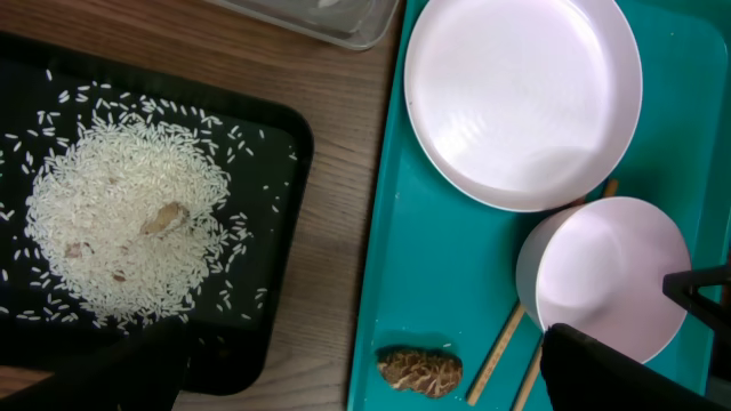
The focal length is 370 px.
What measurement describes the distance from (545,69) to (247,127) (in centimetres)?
23.1

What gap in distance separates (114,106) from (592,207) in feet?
1.10

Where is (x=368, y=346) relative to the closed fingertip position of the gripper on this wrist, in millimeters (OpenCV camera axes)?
(2, 71, 182)

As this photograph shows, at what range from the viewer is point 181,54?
0.836 ft

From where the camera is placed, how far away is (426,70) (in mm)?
273

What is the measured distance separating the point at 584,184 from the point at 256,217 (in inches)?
9.79

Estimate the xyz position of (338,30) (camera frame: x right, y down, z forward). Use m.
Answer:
(-0.020, -0.126, 0.264)

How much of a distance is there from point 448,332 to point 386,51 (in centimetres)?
22.0

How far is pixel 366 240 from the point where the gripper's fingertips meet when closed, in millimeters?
185

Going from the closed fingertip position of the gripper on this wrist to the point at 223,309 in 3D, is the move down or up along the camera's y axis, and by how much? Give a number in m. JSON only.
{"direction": "down", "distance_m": 0.040}

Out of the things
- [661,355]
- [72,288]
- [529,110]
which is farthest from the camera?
[661,355]

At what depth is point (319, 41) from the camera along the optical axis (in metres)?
0.27

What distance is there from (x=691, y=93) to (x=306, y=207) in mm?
337

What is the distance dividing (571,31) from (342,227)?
236 mm

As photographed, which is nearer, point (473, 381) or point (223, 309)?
point (223, 309)

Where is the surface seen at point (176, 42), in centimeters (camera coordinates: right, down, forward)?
(-13.1, -11.3, 25.4)

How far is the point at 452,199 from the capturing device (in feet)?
0.94

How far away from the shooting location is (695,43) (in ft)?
1.02

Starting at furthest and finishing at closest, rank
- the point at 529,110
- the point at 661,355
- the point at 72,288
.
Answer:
the point at 661,355 > the point at 529,110 > the point at 72,288

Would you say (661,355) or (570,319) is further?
(661,355)

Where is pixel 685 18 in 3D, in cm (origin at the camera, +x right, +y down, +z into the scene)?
(26.6, -15.7, 30.7)

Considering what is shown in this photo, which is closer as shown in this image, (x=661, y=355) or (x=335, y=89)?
(x=335, y=89)

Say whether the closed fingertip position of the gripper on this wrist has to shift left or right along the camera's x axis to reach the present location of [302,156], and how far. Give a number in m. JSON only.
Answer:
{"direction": "left", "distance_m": 0.045}

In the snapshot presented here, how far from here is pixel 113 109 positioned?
0.809 ft

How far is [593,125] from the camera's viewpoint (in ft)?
0.97

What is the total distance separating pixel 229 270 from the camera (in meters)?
0.26

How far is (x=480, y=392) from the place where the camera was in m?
0.29
